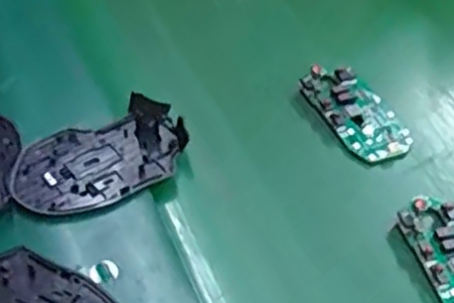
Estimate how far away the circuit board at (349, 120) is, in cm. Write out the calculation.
Edges: (314, 64), (394, 159)
True size ≈ 8.4 cm
Size in pixels = sqrt((394 - 314)^2 + (159 - 64)^2) = 124 px
Focal length ≈ 710 px
Depth = focal length * true size / size in pixels = 710 * 8.4 / 124 = 48.1 cm
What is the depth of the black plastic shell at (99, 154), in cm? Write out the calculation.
Edges: (16, 203), (183, 118)
True size ≈ 11.8 cm
Size in pixels = sqrt((183 - 16)^2 + (203 - 118)^2) = 187 px
Depth = focal length * true size / size in pixels = 710 * 11.8 / 187 = 44.8 cm
